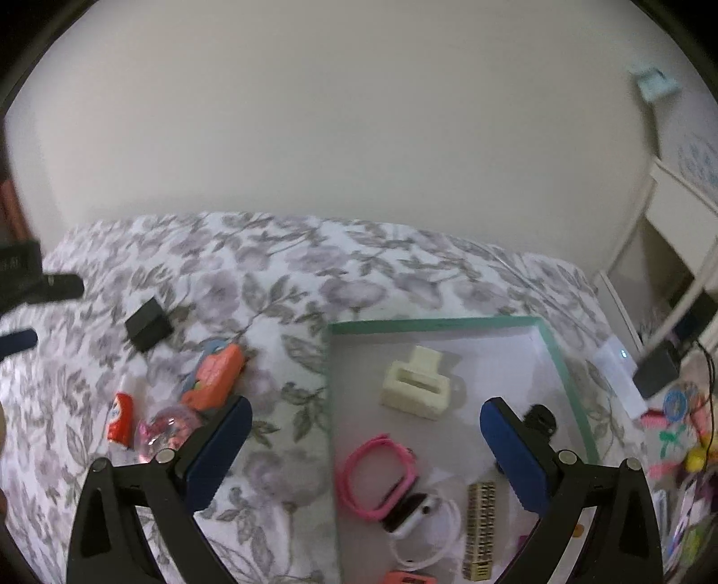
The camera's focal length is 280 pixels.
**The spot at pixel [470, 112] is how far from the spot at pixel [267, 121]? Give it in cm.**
Approximately 29.8cm

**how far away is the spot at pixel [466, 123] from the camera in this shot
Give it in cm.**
Approximately 30.1cm

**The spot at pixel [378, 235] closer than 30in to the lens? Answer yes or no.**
Yes

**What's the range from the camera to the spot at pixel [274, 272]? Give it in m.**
Approximately 0.317m

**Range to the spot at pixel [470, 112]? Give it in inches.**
Approximately 11.3in

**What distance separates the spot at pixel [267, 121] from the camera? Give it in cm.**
Approximately 32.4cm

